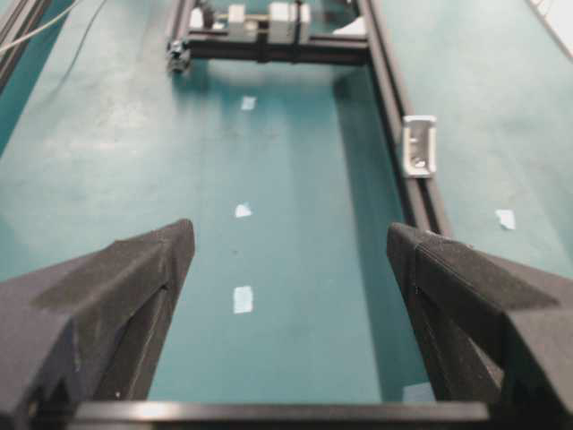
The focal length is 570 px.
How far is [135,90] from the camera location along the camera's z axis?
18.64 inches

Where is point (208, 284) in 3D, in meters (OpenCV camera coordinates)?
(-0.041, 0.043, 0.336)

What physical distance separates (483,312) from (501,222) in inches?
11.84

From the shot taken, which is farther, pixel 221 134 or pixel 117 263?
pixel 221 134

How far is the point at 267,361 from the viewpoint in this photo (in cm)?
30.1

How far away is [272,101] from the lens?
1.547 feet

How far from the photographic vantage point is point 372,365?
0.30 metres

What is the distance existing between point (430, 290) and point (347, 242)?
0.23 meters

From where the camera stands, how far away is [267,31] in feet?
1.52

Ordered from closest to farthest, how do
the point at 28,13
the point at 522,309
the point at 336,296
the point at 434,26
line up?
the point at 522,309, the point at 336,296, the point at 28,13, the point at 434,26

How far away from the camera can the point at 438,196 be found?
346 mm

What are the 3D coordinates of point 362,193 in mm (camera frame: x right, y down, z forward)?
(59, -12, 396)

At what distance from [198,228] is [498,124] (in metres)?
0.27

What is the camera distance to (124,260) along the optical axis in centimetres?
12.0

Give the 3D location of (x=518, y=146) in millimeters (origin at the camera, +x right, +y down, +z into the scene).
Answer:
(189, -51, 445)

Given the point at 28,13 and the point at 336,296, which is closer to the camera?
the point at 336,296

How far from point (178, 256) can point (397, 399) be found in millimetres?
183

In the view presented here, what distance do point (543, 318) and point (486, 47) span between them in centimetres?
52.2

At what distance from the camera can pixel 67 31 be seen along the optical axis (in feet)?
1.76

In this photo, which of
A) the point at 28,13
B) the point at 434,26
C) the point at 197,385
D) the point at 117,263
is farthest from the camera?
the point at 434,26

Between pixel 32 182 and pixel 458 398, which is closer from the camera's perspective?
pixel 458 398

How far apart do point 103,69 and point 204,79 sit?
0.292 ft

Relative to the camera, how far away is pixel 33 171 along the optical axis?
398 millimetres
